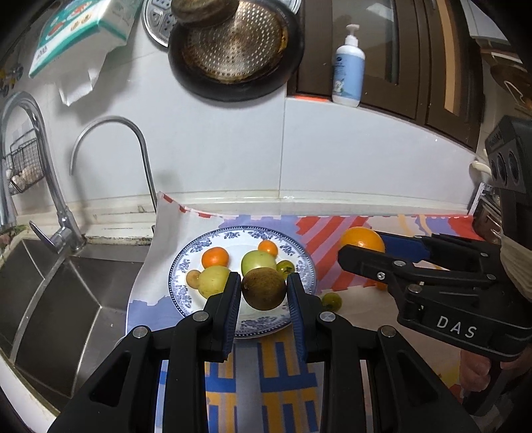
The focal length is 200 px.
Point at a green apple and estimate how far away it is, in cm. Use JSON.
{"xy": [257, 261], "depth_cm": 26.8}
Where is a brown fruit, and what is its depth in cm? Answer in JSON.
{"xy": [263, 288], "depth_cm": 11.4}
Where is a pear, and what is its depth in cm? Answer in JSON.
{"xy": [214, 281], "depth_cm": 23.7}
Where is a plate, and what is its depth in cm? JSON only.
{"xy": [301, 263], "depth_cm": 31.5}
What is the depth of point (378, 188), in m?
0.422
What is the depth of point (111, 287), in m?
0.281
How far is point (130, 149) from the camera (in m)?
0.333
